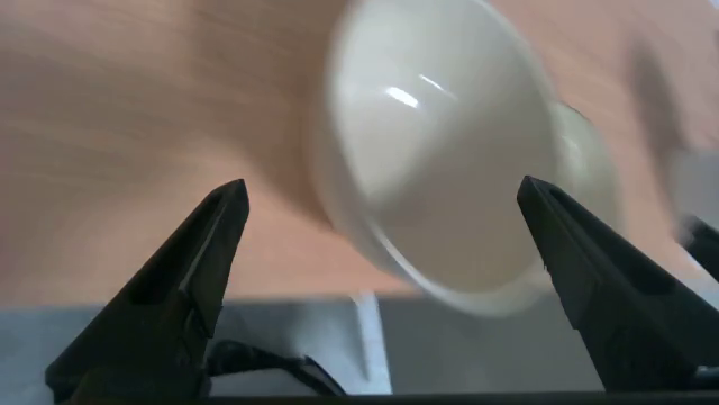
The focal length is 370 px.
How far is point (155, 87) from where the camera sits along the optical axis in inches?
7.05

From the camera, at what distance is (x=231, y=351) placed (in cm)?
70.9

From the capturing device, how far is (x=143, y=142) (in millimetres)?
177

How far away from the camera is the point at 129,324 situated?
2.99 inches

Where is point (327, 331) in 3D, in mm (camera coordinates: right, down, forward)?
(-85, 340, 1010)

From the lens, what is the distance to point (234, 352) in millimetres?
706

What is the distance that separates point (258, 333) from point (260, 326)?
17 millimetres

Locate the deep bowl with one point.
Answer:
[433,146]

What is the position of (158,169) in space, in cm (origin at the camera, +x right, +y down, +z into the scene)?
(-9.7, -1.9, 17.8)

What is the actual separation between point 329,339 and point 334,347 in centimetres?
2.9

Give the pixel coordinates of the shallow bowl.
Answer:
[585,158]

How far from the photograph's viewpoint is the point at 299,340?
95.9 centimetres

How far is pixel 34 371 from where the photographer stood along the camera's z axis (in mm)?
649

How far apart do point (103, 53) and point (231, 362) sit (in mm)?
642

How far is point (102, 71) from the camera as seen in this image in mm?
169
